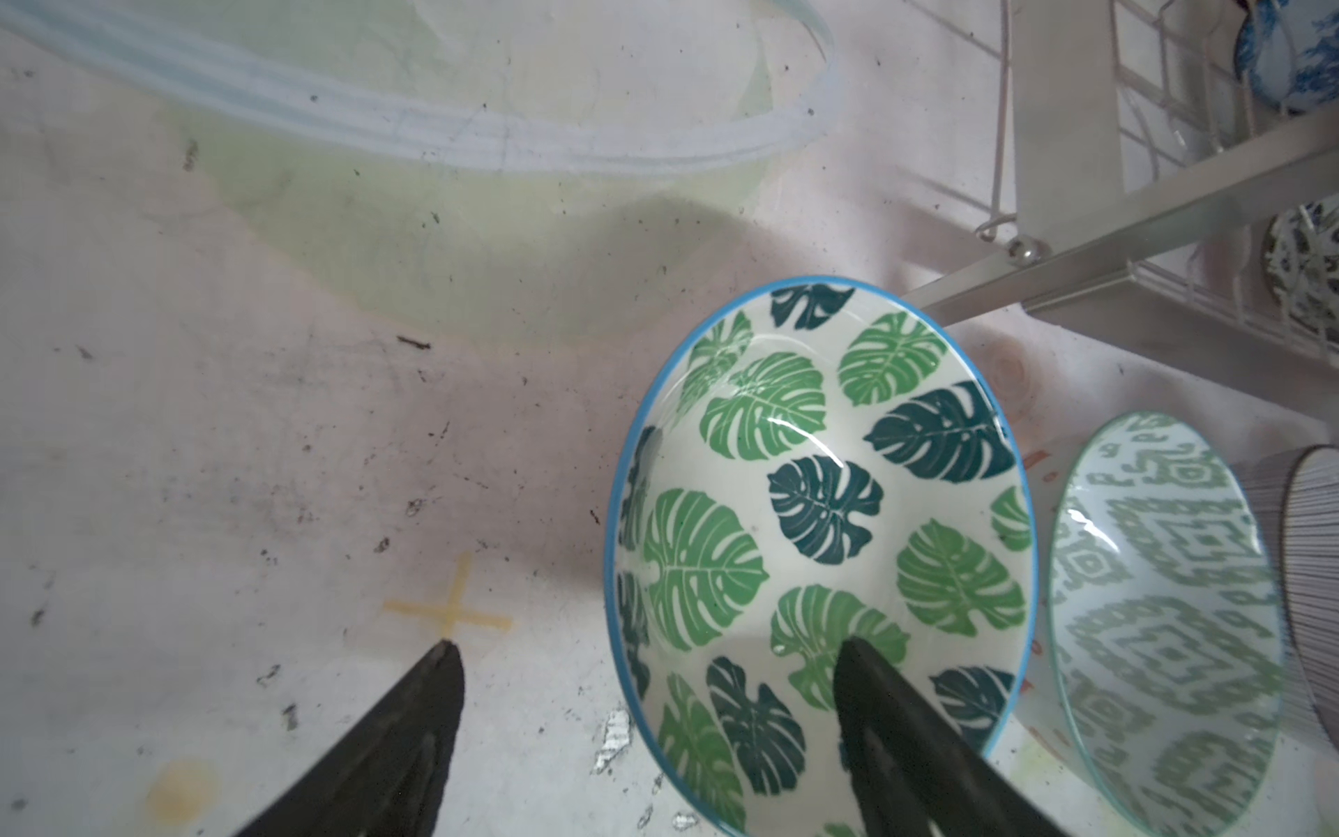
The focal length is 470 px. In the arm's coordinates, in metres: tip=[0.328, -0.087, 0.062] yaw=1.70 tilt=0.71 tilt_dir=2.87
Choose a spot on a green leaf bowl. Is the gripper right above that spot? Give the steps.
Green leaf bowl: at (818, 522)
Going straight down, the gripper lands at: (648, 675)
Offset right in the picture ≈ 0.076 m
Offset up in the picture ≈ 0.023 m
Picture right, in the arm's axes = (cos(yaw), sin(yaw)) = (cos(1.70), sin(1.70)) = (-0.129, 0.992)
Picture up, in the arm's axes = (-sin(yaw), cos(yaw)) = (-0.992, -0.129)
Move = offset right · picture right + offset up · picture up = 0.076 · (-0.129, 0.992) + 0.023 · (-0.992, -0.129) = (-0.033, 0.072) m
Target = tip + move = (0.328, -0.087) + (-0.033, 0.072) = (0.295, -0.015) m
Length of the move = √((-0.033)² + 0.072²) = 0.079 m
Lined up (within 0.02 m)? 0.079 ≥ 0.02, so no
